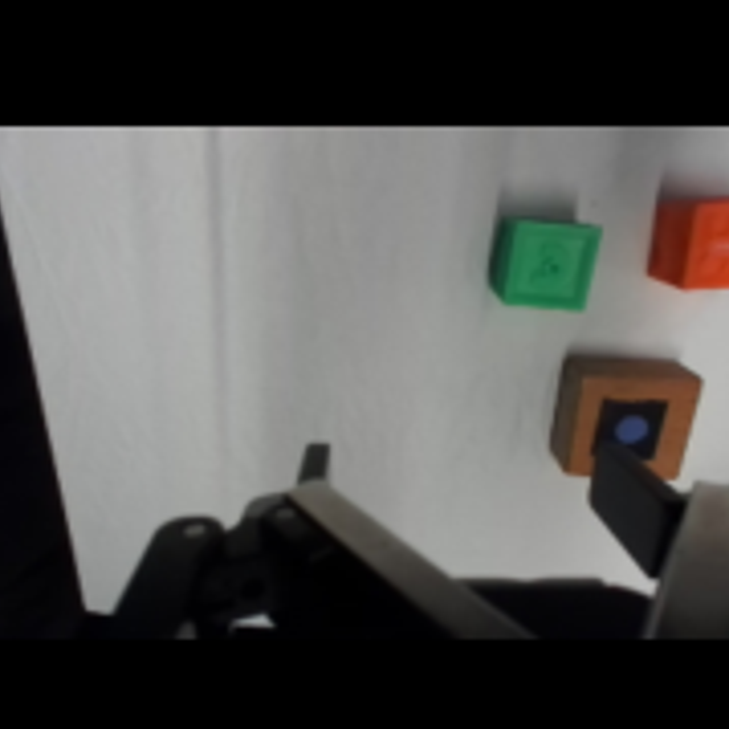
The distance from the camera to the green block located at (x=547, y=262) is 334 millimetres.
Point (x=181, y=502) sits 465 millimetres from the camera.
Along the camera's viewing axis, point (x=580, y=604) is 82 millimetres out.
